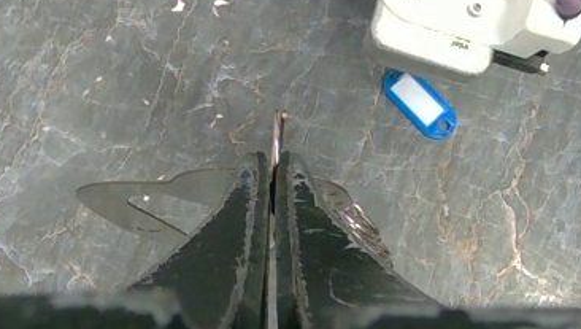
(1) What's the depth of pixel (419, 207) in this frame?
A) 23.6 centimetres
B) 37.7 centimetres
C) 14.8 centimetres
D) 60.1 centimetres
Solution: B
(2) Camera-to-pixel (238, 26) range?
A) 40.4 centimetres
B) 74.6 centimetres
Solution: A
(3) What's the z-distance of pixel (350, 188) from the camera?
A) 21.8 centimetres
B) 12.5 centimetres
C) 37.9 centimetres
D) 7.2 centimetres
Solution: C
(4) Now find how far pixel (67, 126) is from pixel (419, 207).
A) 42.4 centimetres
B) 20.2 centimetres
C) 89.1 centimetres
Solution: B
